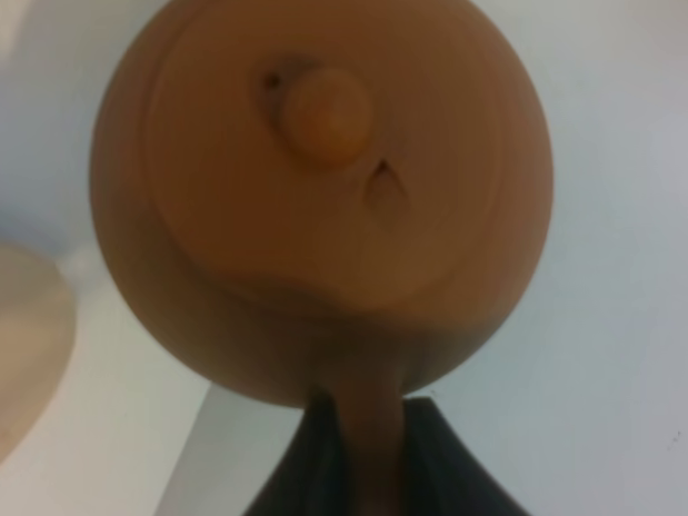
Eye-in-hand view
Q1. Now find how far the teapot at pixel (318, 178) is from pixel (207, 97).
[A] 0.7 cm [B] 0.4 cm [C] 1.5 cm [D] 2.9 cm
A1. [D] 2.9 cm

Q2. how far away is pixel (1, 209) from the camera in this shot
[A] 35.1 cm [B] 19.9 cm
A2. [B] 19.9 cm

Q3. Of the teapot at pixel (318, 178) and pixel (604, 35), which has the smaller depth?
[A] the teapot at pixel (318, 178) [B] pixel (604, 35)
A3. [A] the teapot at pixel (318, 178)

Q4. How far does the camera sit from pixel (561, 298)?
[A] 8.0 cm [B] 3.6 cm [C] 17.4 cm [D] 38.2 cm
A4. [D] 38.2 cm

